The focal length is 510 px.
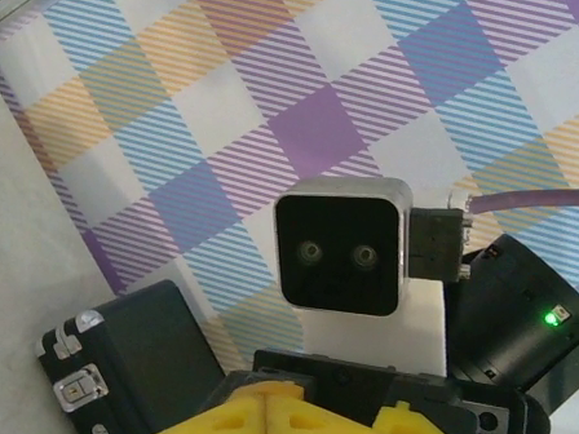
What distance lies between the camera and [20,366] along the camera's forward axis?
382mm

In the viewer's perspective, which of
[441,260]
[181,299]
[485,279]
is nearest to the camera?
[441,260]

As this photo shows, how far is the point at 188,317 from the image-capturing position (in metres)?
0.565

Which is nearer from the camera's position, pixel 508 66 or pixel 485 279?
pixel 485 279

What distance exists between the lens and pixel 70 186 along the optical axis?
0.644 m

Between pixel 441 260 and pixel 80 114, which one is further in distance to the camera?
pixel 80 114

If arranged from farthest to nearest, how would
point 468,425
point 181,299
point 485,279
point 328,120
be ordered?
point 328,120 → point 181,299 → point 485,279 → point 468,425

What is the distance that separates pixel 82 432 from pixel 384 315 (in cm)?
32.9

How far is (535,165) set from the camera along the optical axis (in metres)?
0.602

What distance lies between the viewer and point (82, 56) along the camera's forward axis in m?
0.632

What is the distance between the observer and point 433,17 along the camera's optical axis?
59.9 cm

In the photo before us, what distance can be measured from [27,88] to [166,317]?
1.197 feet

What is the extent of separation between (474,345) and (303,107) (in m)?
0.440

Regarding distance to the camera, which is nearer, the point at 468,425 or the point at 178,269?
the point at 468,425

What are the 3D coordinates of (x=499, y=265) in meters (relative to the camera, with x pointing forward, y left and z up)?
(0.235, -0.095, -0.022)

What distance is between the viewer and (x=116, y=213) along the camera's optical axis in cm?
64.2

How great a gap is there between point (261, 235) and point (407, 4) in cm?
32.1

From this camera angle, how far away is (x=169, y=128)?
2.069ft

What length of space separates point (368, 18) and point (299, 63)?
95 mm

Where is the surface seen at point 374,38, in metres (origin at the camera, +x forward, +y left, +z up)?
(0.606, -0.099, 0.209)

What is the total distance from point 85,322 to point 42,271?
11.6 centimetres

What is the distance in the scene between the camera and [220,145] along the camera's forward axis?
627 millimetres

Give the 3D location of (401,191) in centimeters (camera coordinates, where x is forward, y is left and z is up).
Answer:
(16.1, -3.5, 0.8)
